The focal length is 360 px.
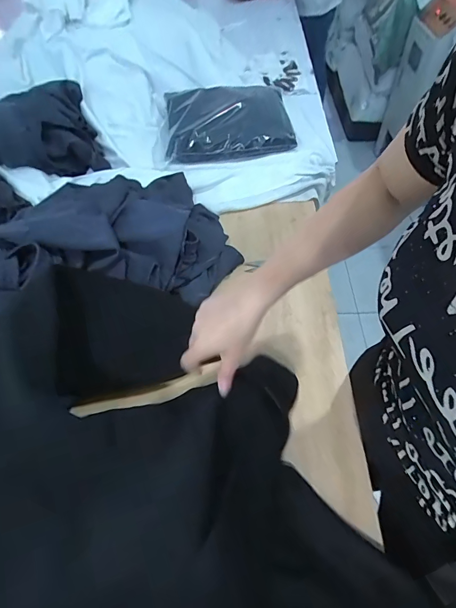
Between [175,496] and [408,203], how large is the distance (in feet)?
1.323

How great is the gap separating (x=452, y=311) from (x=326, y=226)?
21.1 centimetres

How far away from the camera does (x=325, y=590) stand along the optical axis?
1.355ft

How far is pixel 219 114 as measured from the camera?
0.931 m

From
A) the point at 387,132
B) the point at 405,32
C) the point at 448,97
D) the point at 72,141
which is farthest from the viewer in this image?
the point at 387,132

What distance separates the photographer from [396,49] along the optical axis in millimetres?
1825

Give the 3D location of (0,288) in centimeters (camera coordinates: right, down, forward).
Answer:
(-34.3, -2.4, 54.8)

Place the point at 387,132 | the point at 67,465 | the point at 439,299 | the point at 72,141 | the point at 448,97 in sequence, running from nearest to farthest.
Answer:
1. the point at 439,299
2. the point at 448,97
3. the point at 67,465
4. the point at 72,141
5. the point at 387,132

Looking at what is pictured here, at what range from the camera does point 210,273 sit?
67.0 cm

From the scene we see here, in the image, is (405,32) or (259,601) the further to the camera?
(405,32)

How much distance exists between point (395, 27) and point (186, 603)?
7.704 feet

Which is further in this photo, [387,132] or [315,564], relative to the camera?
[387,132]

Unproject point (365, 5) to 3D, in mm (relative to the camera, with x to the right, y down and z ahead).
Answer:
(839, -1827, 2223)

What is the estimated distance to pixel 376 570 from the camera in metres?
0.424

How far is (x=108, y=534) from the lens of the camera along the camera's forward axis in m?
0.356

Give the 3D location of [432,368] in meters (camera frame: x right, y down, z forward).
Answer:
(0.120, 0.038, 0.213)

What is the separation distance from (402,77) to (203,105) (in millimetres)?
1639

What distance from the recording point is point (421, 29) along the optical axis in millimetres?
1727

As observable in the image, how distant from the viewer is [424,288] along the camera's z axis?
0.737ft

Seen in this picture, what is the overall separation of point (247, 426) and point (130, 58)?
1.088 meters

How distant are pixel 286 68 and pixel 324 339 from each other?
103.7 centimetres

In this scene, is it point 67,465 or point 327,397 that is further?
point 327,397

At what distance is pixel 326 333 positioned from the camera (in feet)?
2.054
